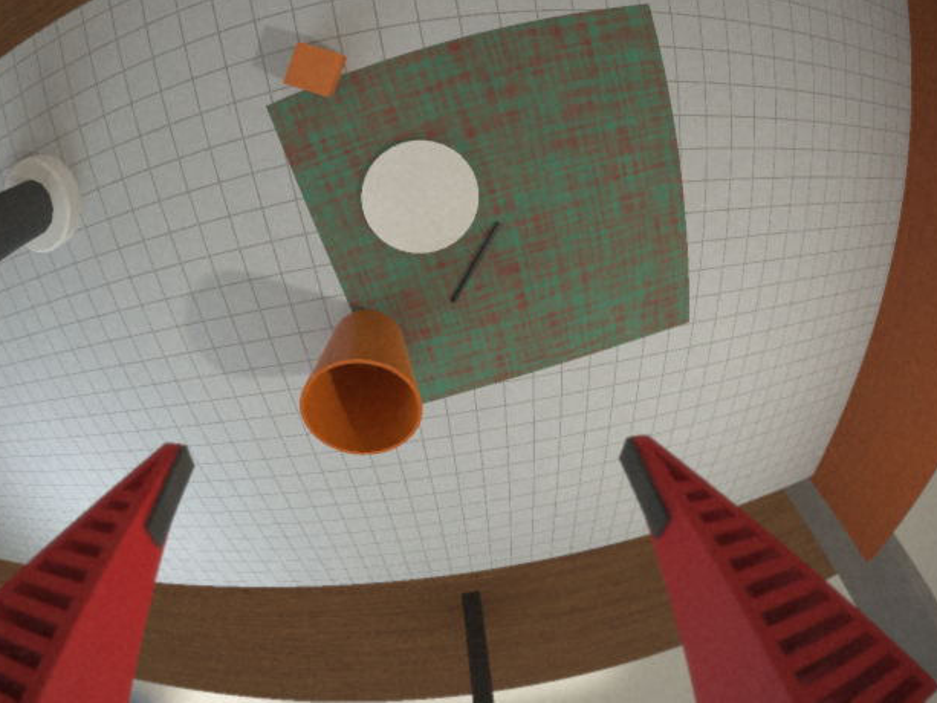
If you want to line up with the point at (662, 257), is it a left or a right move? right
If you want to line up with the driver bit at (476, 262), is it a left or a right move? right
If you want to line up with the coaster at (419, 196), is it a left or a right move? right
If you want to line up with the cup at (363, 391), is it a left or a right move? left
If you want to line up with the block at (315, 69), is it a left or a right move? left
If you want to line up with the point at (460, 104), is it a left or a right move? right
